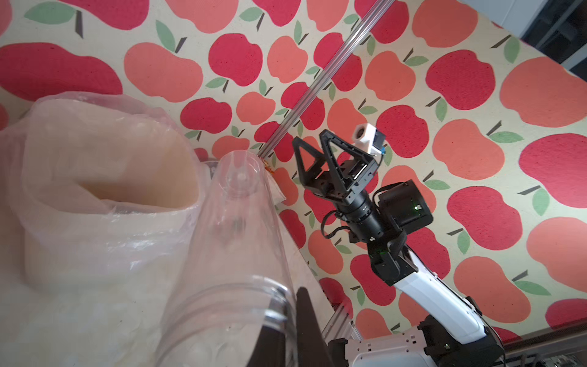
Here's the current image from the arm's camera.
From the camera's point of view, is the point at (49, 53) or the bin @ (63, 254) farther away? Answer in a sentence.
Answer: Of the bin @ (63, 254) and the point at (49, 53), the one sitting further away is the point at (49, 53).
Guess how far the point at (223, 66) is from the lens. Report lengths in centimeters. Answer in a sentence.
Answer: Seen from the camera, the point at (223, 66) lies at a depth of 61.3 centimeters.
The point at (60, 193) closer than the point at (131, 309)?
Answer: Yep.
